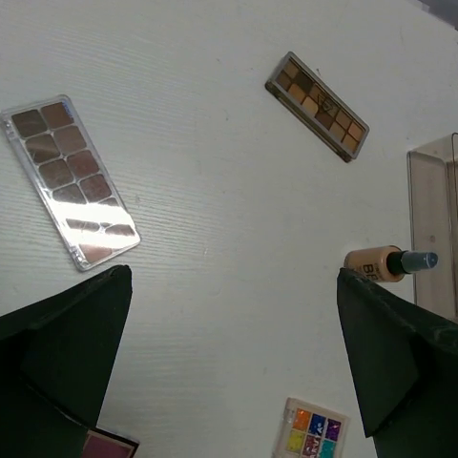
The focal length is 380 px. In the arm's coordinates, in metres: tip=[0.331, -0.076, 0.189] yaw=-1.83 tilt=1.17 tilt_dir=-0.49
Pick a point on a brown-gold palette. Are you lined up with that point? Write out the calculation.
Brown-gold palette: pixel (317, 93)
Spot straight below the gripper: (135, 295)
Error right in the picture ~ 0.179 m
Error up in the picture ~ 0.227 m
Picture right, in the arm's axes = (cos(yaw), sin(yaw)) = (cos(-1.83), sin(-1.83)) = (-0.256, -0.967)
Picture up, in the arm's axes = (-sin(yaw), cos(yaw)) = (0.967, -0.256)
Move = error right * picture right + error up * picture up = 0.179 * (-0.256, -0.967) + 0.227 * (0.967, -0.256) = (0.174, -0.231) m
Goal = tip + move = (0.331, -0.076) + (0.174, -0.231) = (0.505, -0.307) m
Length of the move = sqrt(0.174**2 + (-0.231)**2) = 0.289 m
Lined up (within 0.02 m)? 0.289 >= 0.02, so no
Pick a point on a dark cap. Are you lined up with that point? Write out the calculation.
Dark cap: pixel (388, 264)
Spot straight below the gripper: (135, 295)
Error right in the picture ~ 0.224 m
Error up in the picture ~ 0.034 m
Picture right, in the arm's axes = (cos(yaw), sin(yaw)) = (cos(-1.83), sin(-1.83)) = (-0.256, -0.967)
Picture up, in the arm's axes = (-sin(yaw), cos(yaw)) = (0.967, -0.256)
Move = error right * picture right + error up * picture up = 0.224 * (-0.256, -0.967) + 0.034 * (0.967, -0.256) = (-0.024, -0.225) m
Goal = tip + move = (0.331, -0.076) + (-0.024, -0.225) = (0.307, -0.301) m
Length of the move = sqrt((-0.024)**2 + (-0.225)**2) = 0.226 m
Lined up (within 0.02 m)? 0.226 >= 0.02, so no
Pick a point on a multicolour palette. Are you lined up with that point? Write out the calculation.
Multicolour palette: pixel (312, 430)
Spot straight below the gripper: (135, 295)
Error right in the picture ~ 0.173 m
Error up in the picture ~ -0.121 m
Picture right, in the arm's axes = (cos(yaw), sin(yaw)) = (cos(-1.83), sin(-1.83)) = (-0.256, -0.967)
Picture up, in the arm's axes = (-sin(yaw), cos(yaw)) = (0.967, -0.256)
Move = error right * picture right + error up * picture up = 0.173 * (-0.256, -0.967) + (-0.121) * (0.967, -0.256) = (-0.161, -0.136) m
Goal = tip + move = (0.331, -0.076) + (-0.161, -0.136) = (0.170, -0.212) m
Length of the move = sqrt((-0.161)**2 + (-0.136)**2) = 0.211 m
Lined up (within 0.02 m)? 0.211 >= 0.02, so no
